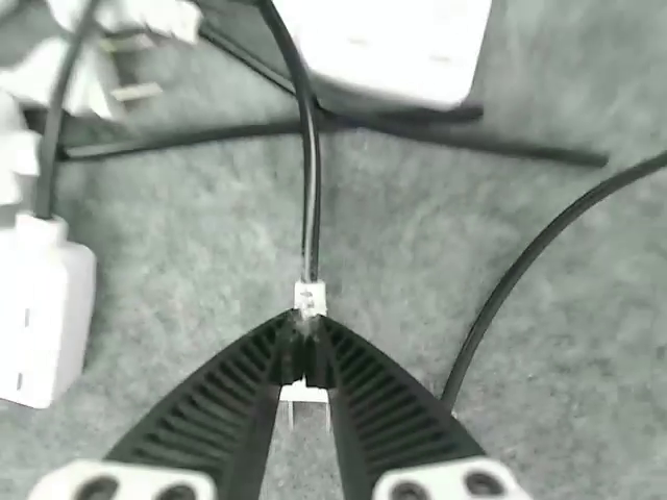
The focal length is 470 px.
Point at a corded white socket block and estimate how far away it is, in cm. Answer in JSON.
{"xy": [47, 271], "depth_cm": 13.6}
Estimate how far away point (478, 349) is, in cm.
16.5
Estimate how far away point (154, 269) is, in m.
0.158
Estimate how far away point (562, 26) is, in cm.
14.2
